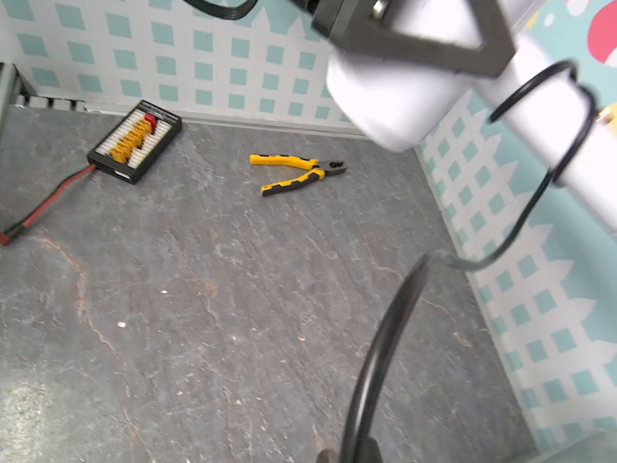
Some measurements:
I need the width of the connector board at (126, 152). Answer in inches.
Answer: About 2.9 in across.
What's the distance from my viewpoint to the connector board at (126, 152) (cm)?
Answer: Approximately 49.5 cm.
